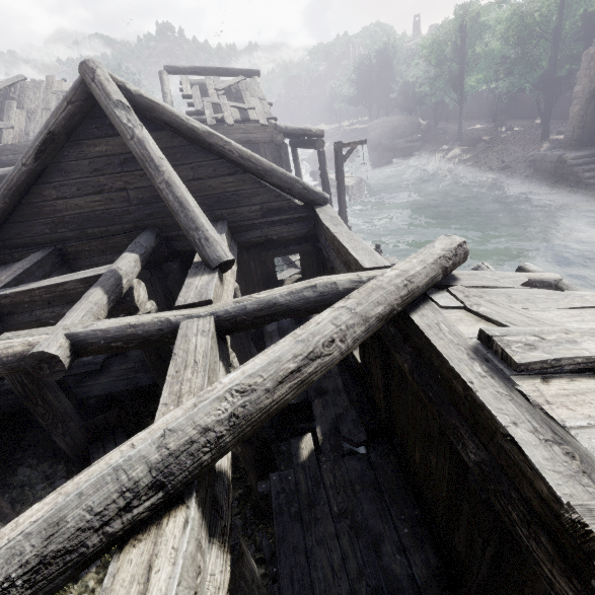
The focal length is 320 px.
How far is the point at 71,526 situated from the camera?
5.32 ft

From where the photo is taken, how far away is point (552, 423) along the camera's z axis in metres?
2.17

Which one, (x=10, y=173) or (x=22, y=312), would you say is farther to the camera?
(x=10, y=173)

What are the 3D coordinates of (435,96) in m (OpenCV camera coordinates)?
(15.30, -22.30, 36.68)

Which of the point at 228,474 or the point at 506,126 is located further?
the point at 506,126

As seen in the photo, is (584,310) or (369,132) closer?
(584,310)

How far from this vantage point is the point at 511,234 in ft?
60.8

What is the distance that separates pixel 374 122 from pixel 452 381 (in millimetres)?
50374

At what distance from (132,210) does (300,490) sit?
22.2 ft

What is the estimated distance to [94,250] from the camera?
7.60 meters

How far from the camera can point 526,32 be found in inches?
1061

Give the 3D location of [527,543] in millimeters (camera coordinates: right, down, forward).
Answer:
(1461, 1567, 2052)

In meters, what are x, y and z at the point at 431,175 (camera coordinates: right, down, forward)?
(12.74, -11.58, 31.32)

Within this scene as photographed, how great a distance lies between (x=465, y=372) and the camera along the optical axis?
263cm

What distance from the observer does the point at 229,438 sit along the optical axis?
2.10 metres

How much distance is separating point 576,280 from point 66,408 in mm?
18374

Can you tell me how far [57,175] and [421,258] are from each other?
7657 millimetres

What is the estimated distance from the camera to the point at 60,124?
6.35 m

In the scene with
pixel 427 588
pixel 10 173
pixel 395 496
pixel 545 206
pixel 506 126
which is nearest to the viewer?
pixel 427 588

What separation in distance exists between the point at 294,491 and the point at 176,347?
313cm

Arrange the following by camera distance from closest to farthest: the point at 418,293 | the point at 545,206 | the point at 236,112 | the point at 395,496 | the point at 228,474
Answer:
the point at 228,474 → the point at 418,293 → the point at 395,496 → the point at 236,112 → the point at 545,206

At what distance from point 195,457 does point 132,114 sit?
6212 mm

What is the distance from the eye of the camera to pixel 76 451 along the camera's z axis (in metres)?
7.00
